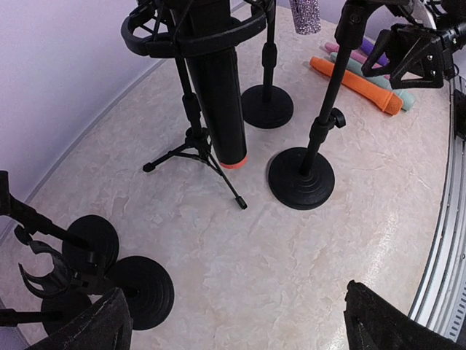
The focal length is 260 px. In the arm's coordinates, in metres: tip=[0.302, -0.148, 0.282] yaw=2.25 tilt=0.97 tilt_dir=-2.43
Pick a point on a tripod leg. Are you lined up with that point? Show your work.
Tripod leg: at (238, 198)
Where the gripper would land if lowered straight down: (246, 306)
Offset right in the image ≈ -0.007 m
Offset up in the image ≈ 0.162 m
Image right, in the arm's axes = (cos(yaw), sin(yaw)) = (cos(2.25), sin(2.25)) = (-0.628, 0.778)
Image up, in the arm's axes = (-sin(yaw), cos(yaw)) = (-0.778, -0.628)
Move = offset right · image right + offset up · image up = -0.007 · (-0.628, 0.778) + 0.162 · (-0.778, -0.628) = (-0.122, -0.107) m
Goal = tip + move = (0.302, -0.148) + (-0.122, -0.107) = (0.180, -0.255) m
Length of the move = √((-0.122)² + (-0.107)²) = 0.162 m
Lined up (within 0.02 m)? 0.162 ≥ 0.02, so no
